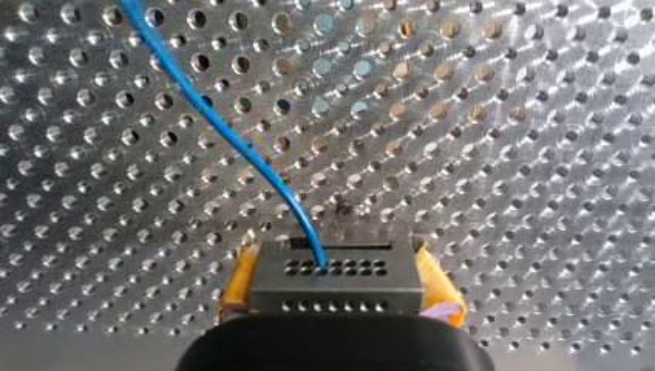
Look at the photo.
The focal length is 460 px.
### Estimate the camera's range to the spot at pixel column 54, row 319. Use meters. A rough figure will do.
Somewhere near 0.30 m.

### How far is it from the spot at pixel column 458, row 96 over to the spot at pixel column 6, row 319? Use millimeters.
Estimated: 309 mm.

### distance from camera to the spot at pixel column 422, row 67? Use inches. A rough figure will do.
I'd say 9 in.

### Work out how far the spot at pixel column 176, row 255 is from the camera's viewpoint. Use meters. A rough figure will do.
0.28 m.

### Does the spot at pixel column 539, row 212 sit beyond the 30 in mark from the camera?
no

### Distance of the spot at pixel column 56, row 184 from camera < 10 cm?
no

